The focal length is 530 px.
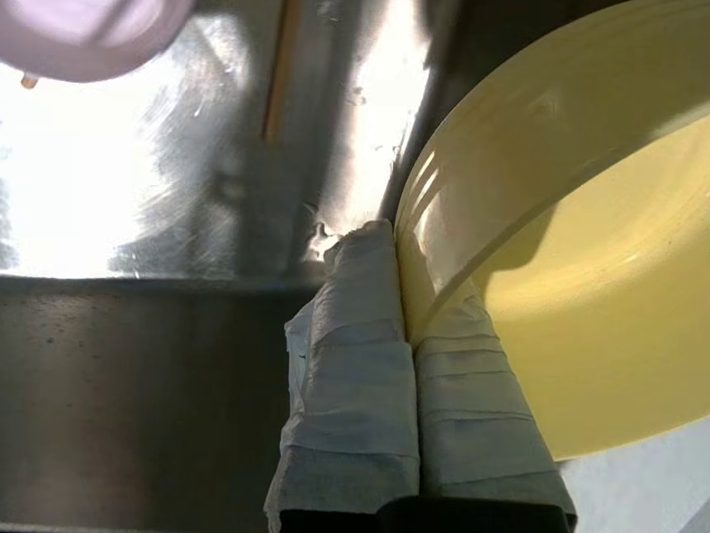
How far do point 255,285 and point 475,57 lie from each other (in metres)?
0.220

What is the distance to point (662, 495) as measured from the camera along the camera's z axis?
1.113ft

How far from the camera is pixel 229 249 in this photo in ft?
1.240

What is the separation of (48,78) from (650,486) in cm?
43.0

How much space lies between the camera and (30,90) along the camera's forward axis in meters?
0.290

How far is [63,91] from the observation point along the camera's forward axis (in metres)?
0.296

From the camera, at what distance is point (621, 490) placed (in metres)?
0.322

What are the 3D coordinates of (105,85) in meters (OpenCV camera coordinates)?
(-0.144, -0.104, 0.302)

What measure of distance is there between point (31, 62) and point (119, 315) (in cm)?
15.8

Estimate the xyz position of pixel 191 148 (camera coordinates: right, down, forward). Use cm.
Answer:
(-10.4, -7.5, 33.8)

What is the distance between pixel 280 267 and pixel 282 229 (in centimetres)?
2.9

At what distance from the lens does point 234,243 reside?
0.377m

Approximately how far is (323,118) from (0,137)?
19.2 cm

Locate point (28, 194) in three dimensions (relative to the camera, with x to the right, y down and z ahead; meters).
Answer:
(-0.198, -0.044, 0.317)

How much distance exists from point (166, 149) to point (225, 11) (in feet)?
0.296

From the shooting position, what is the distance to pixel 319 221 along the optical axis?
39.1 cm

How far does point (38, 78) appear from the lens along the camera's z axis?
11.34 inches

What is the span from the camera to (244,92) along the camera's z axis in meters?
0.332
